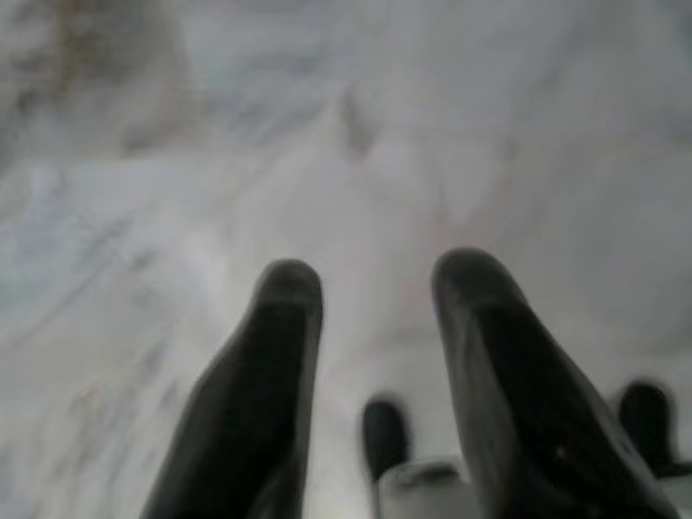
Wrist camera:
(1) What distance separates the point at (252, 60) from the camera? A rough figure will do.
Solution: 74 centimetres
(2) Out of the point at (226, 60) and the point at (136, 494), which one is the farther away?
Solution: the point at (226, 60)
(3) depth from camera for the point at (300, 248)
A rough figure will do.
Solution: 66 centimetres
